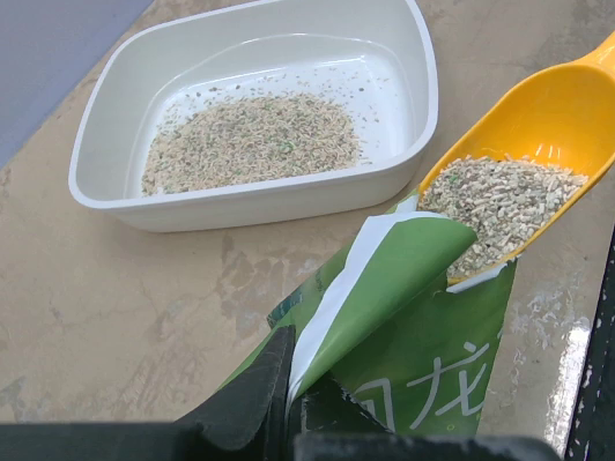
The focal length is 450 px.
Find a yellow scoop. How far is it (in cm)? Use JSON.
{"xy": [564, 116], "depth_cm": 21.4}
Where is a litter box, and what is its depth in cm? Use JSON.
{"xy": [354, 46], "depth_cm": 53.8}
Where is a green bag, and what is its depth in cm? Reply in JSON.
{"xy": [408, 341], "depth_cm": 15.7}
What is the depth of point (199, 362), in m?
0.397
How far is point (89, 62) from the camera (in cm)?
68.0
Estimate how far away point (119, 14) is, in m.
0.707
